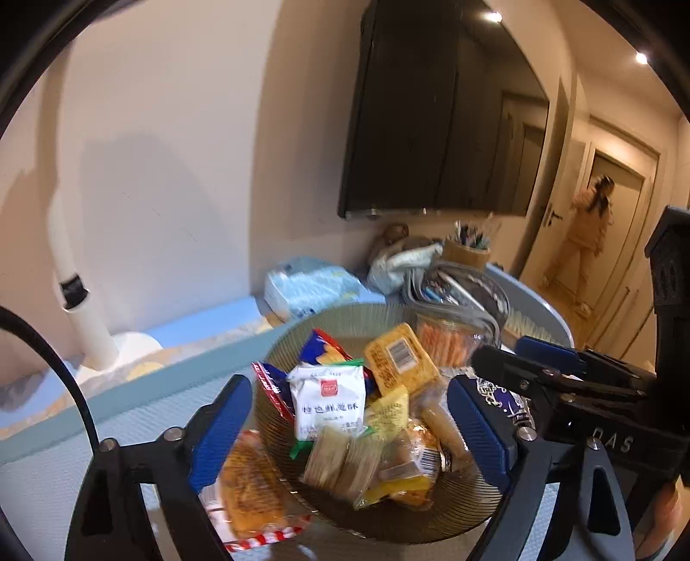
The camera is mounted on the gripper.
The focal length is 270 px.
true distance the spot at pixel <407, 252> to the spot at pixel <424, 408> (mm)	339
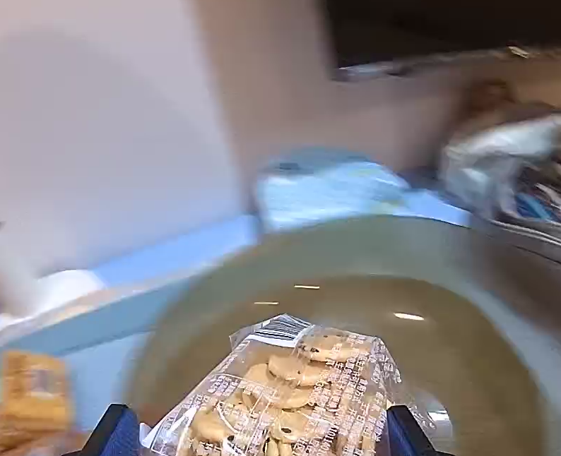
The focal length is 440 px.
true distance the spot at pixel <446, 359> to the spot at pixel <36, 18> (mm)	443
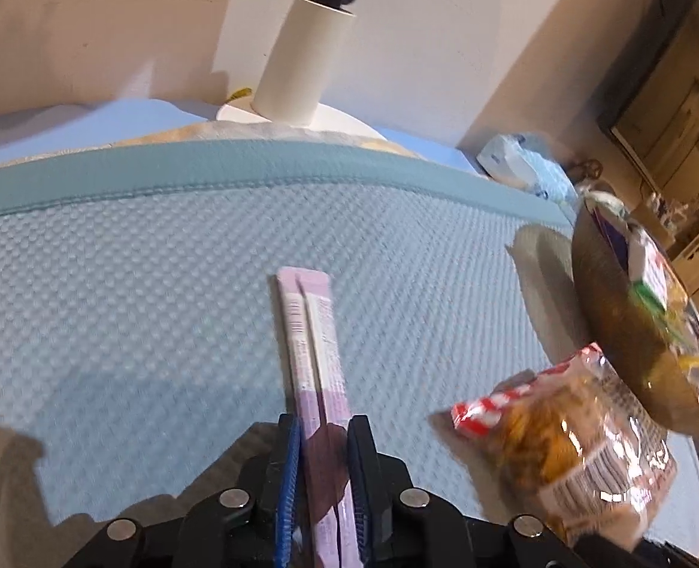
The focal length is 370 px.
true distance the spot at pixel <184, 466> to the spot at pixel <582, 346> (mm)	293
